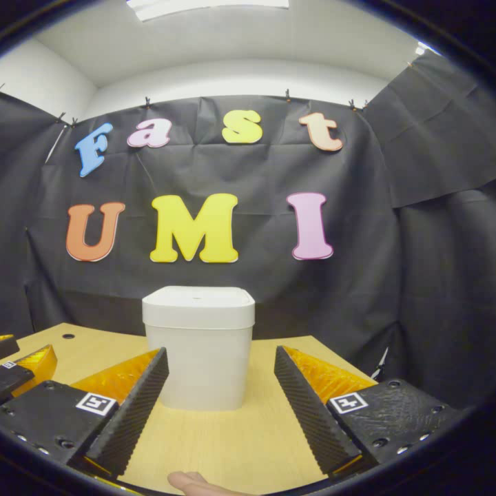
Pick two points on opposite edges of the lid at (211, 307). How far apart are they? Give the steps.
True size ≈ 18.6 cm
Edges: (142, 306), (253, 309)
Size in the image = √((253 - 142)² + (309 - 306)²) = 111 px
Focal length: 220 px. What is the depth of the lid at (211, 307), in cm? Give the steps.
Depth = focal length · true size / size in the image = 220 · 18.6 / 111 = 36.9 cm
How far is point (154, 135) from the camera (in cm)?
90.6
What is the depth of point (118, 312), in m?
0.840
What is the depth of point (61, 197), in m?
0.882
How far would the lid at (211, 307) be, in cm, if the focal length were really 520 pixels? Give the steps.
Depth = focal length · true size / size in the image = 520 · 18.6 / 111 = 87.1 cm
